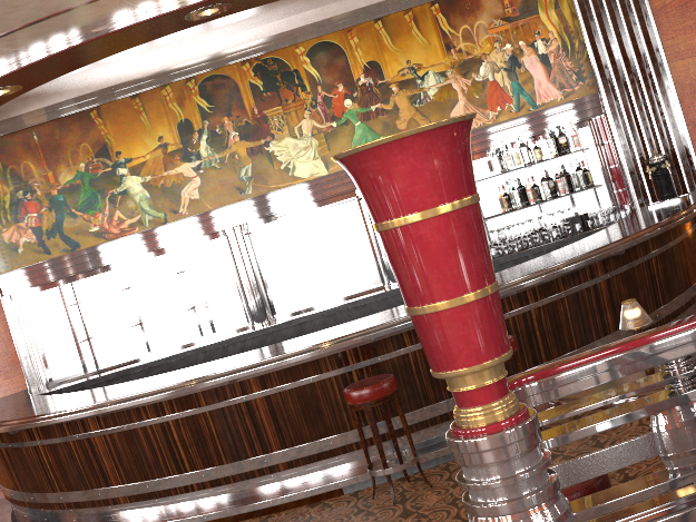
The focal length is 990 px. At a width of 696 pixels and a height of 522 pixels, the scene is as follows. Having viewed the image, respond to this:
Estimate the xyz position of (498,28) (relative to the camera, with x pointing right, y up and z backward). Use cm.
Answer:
(147, 227, -955)

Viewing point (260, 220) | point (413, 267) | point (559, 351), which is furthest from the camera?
point (260, 220)

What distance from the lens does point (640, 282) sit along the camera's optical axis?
7.77 metres

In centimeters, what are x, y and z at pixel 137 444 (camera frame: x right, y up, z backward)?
(-153, -133, -725)

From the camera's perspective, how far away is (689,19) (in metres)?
9.18

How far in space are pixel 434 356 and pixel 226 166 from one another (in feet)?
24.6

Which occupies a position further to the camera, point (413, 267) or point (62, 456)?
point (62, 456)

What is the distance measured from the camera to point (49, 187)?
9.83m

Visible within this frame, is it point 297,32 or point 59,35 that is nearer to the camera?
point 59,35

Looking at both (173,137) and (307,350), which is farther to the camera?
(173,137)

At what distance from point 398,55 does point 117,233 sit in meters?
3.30

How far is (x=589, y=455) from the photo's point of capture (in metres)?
2.93

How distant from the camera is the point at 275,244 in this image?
999 centimetres

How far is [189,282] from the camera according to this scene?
10.0 meters

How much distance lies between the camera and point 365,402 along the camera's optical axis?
20.6 ft

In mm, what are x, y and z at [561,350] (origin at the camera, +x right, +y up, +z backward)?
(1563, -649, -7279)

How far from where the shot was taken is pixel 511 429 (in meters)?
2.45

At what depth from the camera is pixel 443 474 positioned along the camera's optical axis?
6.60 meters

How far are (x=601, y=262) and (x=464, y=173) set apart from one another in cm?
531

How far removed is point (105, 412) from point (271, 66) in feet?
13.6

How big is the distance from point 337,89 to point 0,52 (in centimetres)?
368

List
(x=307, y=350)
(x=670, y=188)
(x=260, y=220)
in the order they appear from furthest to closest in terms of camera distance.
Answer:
(x=260, y=220) > (x=670, y=188) > (x=307, y=350)

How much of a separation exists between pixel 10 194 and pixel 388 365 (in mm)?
4914
